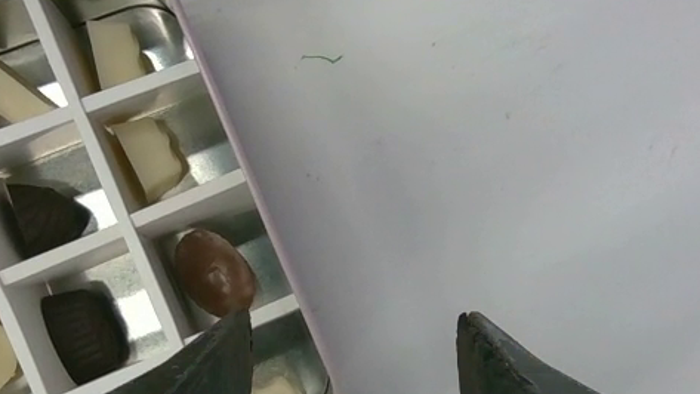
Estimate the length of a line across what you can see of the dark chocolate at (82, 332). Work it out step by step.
Actual size ≈ 2.6 cm
Endpoints: (52, 345), (119, 318)
Size in the image = √((119 - 52)² + (345 - 318)²) = 72 px
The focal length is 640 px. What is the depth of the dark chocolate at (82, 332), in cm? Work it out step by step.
Depth = focal length × actual size / size in the image = 640 × 2.6 / 72 = 23.1 cm
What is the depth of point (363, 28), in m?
0.271
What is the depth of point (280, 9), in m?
0.267
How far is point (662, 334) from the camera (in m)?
0.284
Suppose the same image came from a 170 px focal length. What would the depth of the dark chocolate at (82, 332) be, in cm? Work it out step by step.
Depth = focal length × actual size / size in the image = 170 × 2.6 / 72 = 6.1 cm
